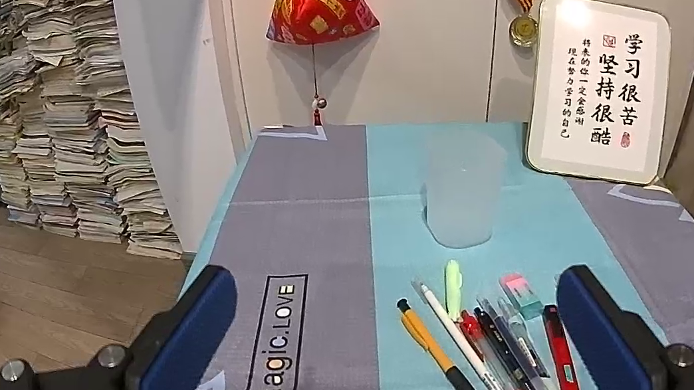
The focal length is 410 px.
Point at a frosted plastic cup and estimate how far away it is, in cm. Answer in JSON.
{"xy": [464, 161], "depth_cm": 39.1}
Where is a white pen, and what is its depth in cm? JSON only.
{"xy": [475, 361], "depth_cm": 28.1}
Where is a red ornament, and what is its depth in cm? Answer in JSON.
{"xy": [320, 8], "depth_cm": 59.9}
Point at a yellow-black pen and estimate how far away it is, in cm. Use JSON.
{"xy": [413, 323], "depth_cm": 31.4}
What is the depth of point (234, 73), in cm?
78.7
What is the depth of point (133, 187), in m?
0.96
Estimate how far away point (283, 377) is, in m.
0.27
